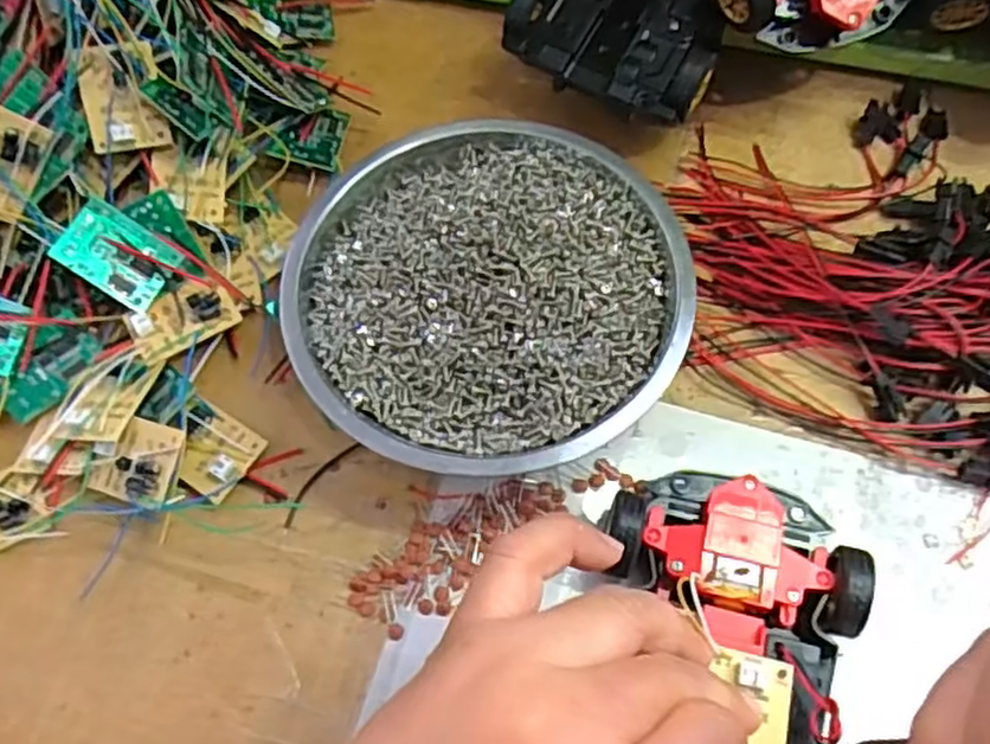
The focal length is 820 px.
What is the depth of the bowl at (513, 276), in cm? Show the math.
Endpoints: (279, 296), (695, 296)
True span: about 15.9 cm
Apparent span = 695 - 279 = 416 px
Distance = focal length * true span / apparent span = 820 * 15.9 / 416 = 31.3 cm
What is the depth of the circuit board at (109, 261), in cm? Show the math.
Endpoints: (69, 224), (163, 288)
True span: about 4.5 cm
Apparent span = sqrt((163 - 69)^2 + (288 - 224)^2) = 114 px
Distance = focal length * true span / apparent span = 820 * 4.5 / 114 = 32.4 cm
